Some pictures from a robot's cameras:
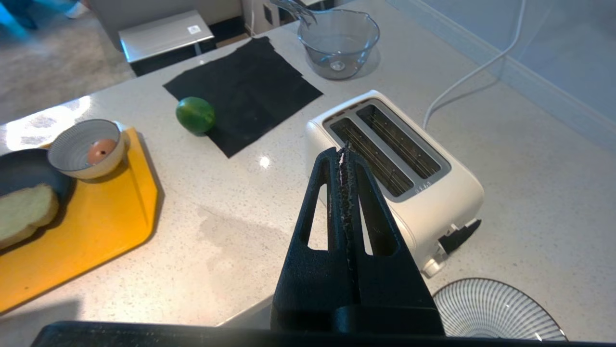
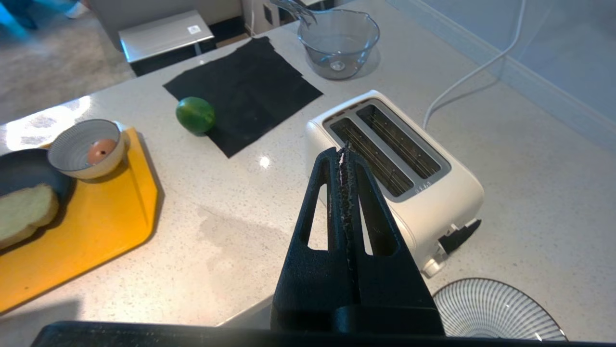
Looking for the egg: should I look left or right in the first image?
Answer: left
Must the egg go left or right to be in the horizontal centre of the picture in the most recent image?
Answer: right
